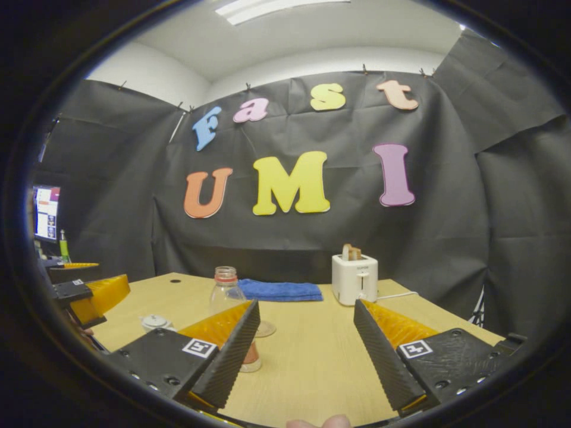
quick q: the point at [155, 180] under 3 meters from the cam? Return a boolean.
true
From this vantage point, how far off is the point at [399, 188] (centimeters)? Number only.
64.5
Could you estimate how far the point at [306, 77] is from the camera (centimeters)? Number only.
100.6
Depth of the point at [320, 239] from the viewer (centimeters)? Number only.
76.7
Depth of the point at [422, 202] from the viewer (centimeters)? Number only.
61.1
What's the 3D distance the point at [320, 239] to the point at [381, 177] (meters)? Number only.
0.386
